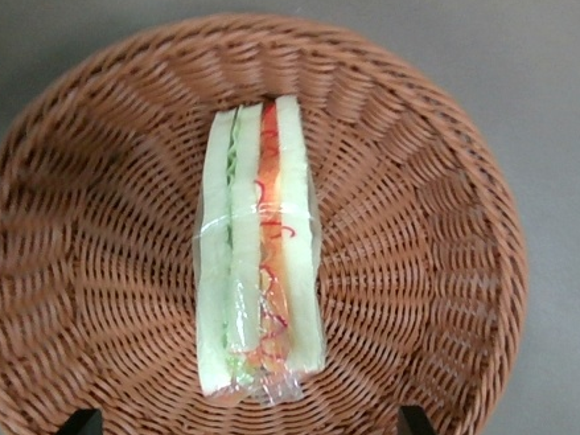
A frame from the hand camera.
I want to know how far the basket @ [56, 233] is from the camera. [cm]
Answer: 28.6cm
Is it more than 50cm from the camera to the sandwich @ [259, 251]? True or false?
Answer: false
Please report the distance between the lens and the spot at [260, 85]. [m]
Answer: 0.278m
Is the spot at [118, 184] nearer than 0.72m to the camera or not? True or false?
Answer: true
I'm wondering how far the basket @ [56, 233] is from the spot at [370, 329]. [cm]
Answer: 18.8cm
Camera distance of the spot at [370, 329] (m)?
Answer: 0.311m
